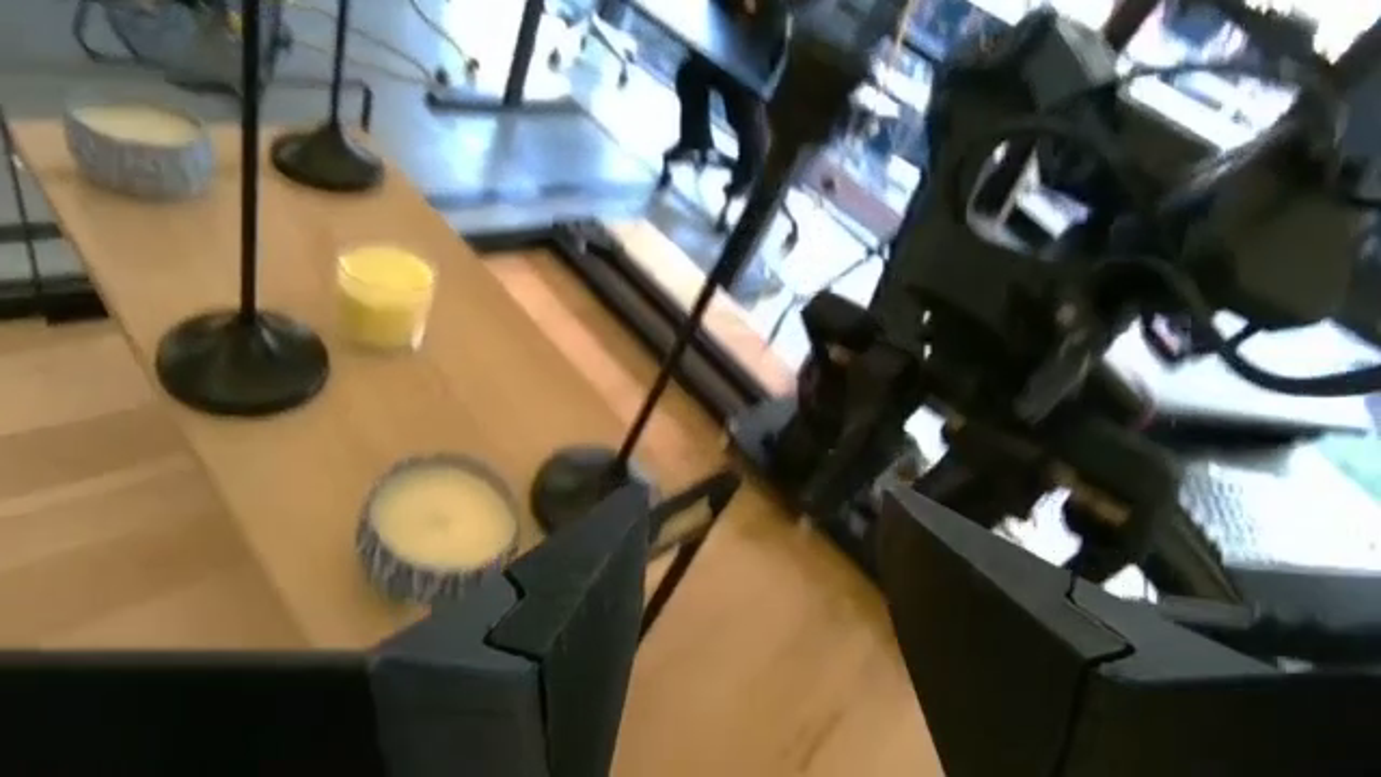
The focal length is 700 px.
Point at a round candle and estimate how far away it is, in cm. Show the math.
Position in the image: (385, 277)
Edge pixels: (386, 247), (386, 348)
Size in pixels = 348 − 247 = 101 px
Real size ≈ 5.6 cm
Distance from the camera = focal length × real size ÷ size in pixels = 700 × 5.6 ÷ 101 = 38.8 cm
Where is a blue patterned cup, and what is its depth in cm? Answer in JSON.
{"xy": [141, 147], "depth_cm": 36.2}
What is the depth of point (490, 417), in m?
0.369
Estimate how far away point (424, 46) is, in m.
3.065
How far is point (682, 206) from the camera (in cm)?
300.8
